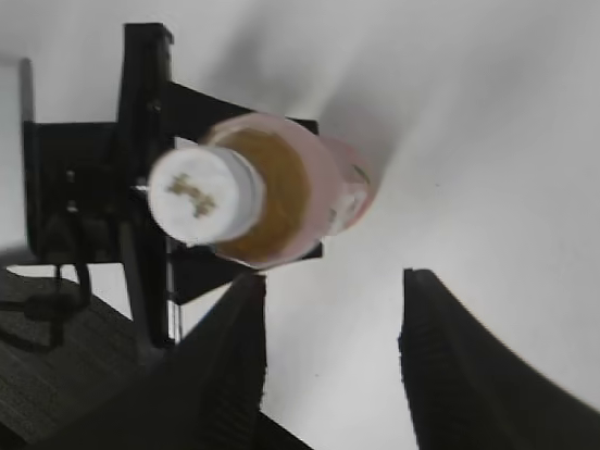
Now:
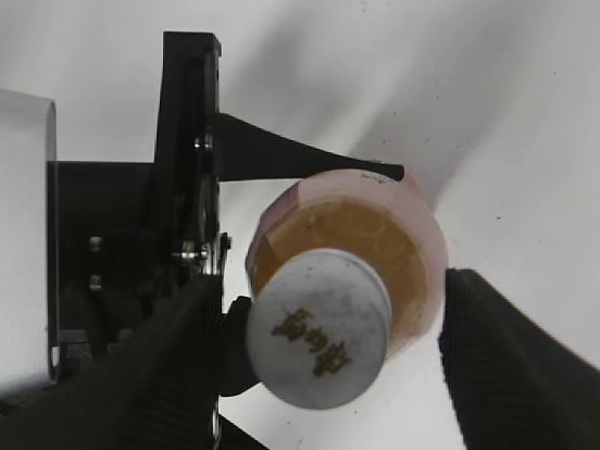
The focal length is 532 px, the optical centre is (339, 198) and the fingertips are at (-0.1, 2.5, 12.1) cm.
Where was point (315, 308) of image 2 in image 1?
[191, 171]
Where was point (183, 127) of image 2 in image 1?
[140, 95]
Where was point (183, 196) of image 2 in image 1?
[138, 147]
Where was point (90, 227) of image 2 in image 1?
[67, 165]
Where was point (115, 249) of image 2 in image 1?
[85, 178]
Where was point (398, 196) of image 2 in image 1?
[287, 127]
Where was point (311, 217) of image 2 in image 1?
[221, 137]
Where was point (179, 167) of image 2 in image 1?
[135, 124]
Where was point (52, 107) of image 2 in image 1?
[26, 61]
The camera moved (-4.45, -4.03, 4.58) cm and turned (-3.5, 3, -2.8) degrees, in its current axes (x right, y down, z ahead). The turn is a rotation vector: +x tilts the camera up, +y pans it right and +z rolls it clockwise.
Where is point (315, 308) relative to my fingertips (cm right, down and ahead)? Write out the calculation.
In image 1: (191, 171)
Lens distortion: small
Without the rotation = (191, 171) rotated by (3.5, -3, 2.8) degrees = (162, 130)
Parallax in y = 130 - 308 = -178 px
Pixels from centre = 130 - 198 = -68 px
Depth = (focal length × move down - pixels from centre × move ahead) / parallax = (532 × (-4.03) - (-68) × 4.58) / (-178) = (-2143.96 - (-311.44)) / (-178) = -1832.52 / (-178) = 10.3 cm
Right of the camera = (x - centre x) × depth / focal length = (315 - 339) × 10.3 / 532 = -0.5 cm
Down from the camera = (y - centre y) × depth / focal length = (308 - 198) × 10.3 / 532 = 2.1 cm
From the fingertips = (right, down, depth) - fingertips = (-0.5, 2.1, 10.3) - (-0.1, 2.5, 12.1) = (-0.4, -0.4, -1.8) cm
Between the fingers? maybe
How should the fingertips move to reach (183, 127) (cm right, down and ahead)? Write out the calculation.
In image 1: (140, 95)
Lens distortion: small
Without the rotation = (140, 95) rotated by (3.5, -3, 2.8) degrees = (111, 48)
Parallax in y = 48 - 127 = -79 px
Pixels from centre = 48 - 198 = -150 px
Depth = (focal length × move down - pixels from centre × move ahead) / parallax = (532 × (-4.03) - (-150) × 4.58) / (-79) = (-2143.96 - (-687)) / (-79) = -1456.96 / (-79) = 18.4 cm
Right of the camera = (x - centre x) × depth / focal length = (183 - 339) × 18.4 / 532 = -5.4 cm
Down from the camera = (y - centre y) × depth / focal length = (127 - 198) × 18.4 / 532 = -2.5 cm
From the fingertips = (right, down, depth) - fingertips = (-5.4, -2.5, 18.4) - (-0.1, 2.5, 12.1) = (-5.3, -5.0, 6.3) cm
Between the fingers? no
